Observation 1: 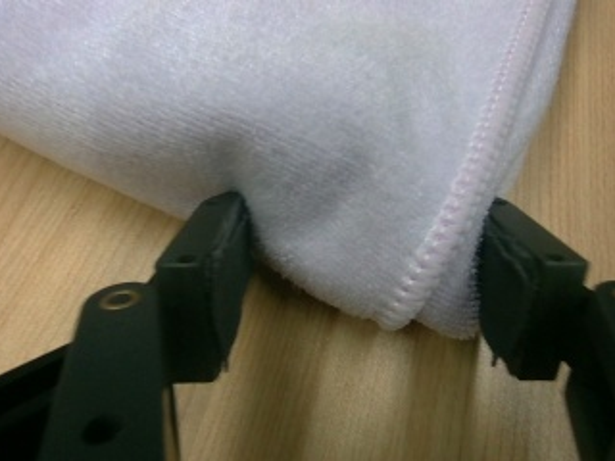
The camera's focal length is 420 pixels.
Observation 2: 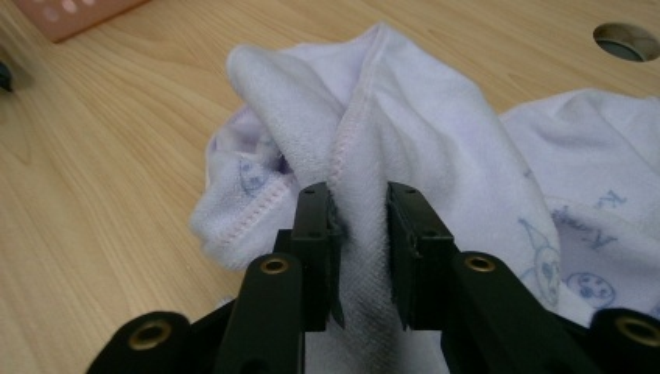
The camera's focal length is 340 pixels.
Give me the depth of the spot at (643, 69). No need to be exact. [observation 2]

10 in or so.

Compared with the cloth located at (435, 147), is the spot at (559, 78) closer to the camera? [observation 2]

no

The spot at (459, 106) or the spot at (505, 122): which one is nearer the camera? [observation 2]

Looks like the spot at (459, 106).

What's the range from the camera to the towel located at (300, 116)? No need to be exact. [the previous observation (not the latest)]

About 4 in from the camera.

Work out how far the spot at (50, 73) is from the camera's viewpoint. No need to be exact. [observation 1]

Maybe 4 in.

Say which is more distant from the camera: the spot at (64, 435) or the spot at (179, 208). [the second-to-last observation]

The spot at (179, 208) is the more distant one.

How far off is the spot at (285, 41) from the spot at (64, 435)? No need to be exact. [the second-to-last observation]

approx 3 in

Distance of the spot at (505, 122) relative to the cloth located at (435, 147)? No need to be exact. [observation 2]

Somewhere around 3 in.

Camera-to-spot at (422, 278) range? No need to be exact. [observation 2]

3 in or so.

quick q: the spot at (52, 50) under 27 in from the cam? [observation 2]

yes

